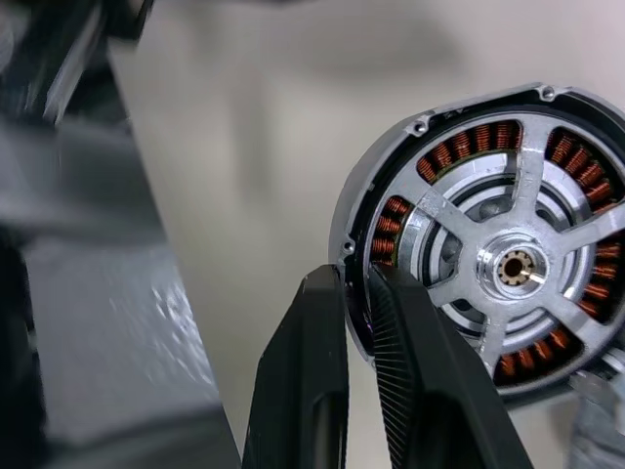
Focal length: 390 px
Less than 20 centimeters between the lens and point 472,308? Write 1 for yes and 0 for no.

1

